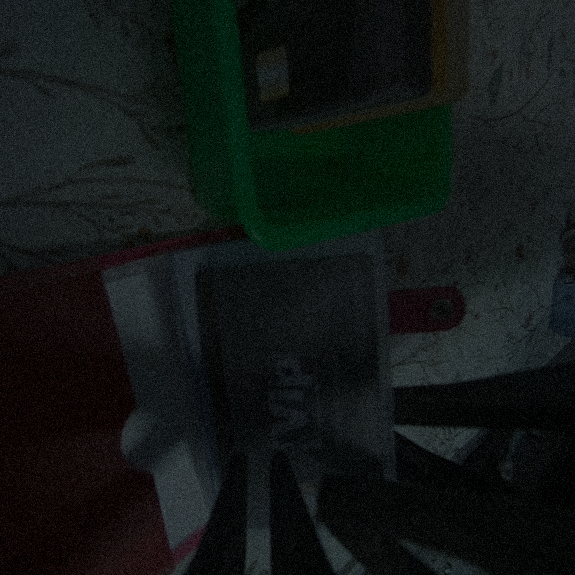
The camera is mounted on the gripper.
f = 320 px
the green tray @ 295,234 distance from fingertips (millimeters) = 66
